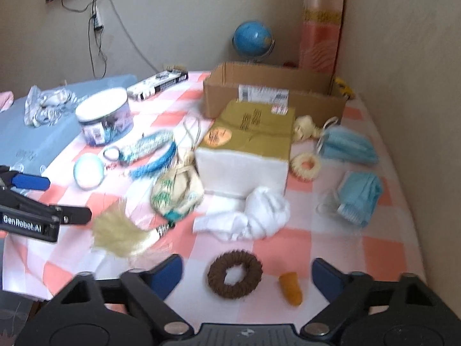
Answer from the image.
the cardboard box at x=242, y=154 - width: 9 cm.
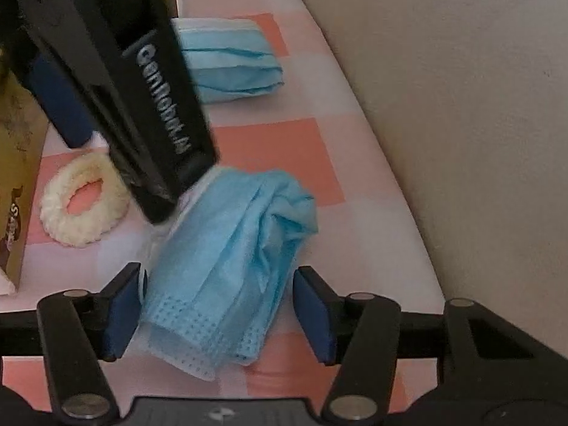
the light-blue disposable face mask at x=222, y=268 - width: 4 cm.
